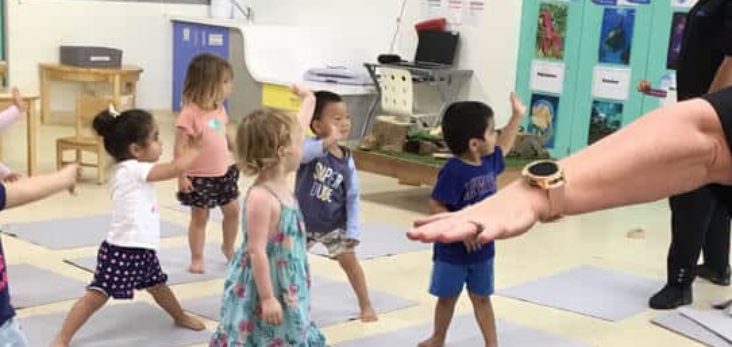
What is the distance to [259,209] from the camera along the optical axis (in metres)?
3.00

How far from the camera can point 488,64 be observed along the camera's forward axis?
8.19 metres

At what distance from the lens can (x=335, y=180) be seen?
4.05 m

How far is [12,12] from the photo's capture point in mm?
9055

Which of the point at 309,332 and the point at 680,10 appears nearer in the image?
the point at 309,332

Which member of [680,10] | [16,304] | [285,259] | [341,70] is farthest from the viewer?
[341,70]

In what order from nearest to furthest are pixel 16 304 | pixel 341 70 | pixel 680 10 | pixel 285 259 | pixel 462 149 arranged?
pixel 285 259 < pixel 462 149 < pixel 16 304 < pixel 680 10 < pixel 341 70

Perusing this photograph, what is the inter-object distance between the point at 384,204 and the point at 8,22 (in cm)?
431

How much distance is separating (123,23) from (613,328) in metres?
6.71

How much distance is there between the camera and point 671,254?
15.4 ft

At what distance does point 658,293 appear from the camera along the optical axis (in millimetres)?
4731

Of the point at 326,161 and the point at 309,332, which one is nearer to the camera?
the point at 309,332

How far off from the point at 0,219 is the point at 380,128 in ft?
8.20

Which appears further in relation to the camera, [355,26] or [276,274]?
[355,26]

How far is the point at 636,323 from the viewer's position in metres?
4.47

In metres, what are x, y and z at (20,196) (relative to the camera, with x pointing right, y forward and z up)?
(-0.85, 2.55, -0.06)

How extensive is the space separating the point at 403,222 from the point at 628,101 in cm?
226

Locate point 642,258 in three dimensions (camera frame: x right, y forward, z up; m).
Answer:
(1.50, 5.59, -0.46)

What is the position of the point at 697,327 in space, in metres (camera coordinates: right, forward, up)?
(1.41, 4.39, -0.65)

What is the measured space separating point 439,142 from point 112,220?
3198mm

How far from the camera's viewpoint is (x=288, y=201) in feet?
10.2

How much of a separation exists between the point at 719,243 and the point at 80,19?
6.53m

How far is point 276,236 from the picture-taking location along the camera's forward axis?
121 inches
